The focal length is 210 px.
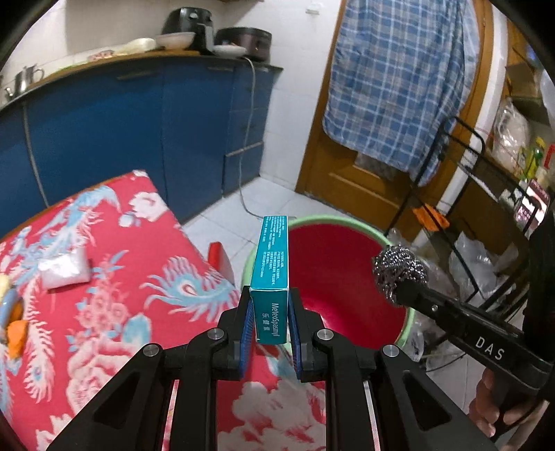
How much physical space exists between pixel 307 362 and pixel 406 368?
3.4 cm

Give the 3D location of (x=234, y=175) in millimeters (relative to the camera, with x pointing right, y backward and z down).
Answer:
(-224, -1204, -363)

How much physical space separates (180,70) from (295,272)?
747 millimetres

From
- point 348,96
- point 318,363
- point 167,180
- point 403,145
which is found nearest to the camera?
point 318,363

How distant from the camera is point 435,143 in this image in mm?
420

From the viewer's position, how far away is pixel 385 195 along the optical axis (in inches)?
44.71

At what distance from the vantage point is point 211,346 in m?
0.066

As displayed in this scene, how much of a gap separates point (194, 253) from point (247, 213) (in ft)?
3.177

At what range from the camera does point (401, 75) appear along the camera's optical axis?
2.279 feet

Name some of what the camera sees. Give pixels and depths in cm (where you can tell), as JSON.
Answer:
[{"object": "green-rimmed red bucket", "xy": [350, 295], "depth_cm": 40.4}, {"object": "small clear packet", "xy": [64, 269]}, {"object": "teal medicine box", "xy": [271, 274], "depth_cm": 10.2}, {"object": "red floral counter", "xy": [104, 298], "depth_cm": 15.5}]

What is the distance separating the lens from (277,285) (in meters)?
0.095

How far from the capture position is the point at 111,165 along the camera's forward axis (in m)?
0.503

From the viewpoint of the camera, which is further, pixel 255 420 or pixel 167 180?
pixel 167 180

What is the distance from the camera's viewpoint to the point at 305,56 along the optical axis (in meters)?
0.871

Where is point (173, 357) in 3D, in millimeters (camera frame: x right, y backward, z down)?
(-36, -62, 43)

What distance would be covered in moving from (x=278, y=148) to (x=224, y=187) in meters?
0.445

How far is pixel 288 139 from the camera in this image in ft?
4.078

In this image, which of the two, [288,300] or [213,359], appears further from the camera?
[288,300]
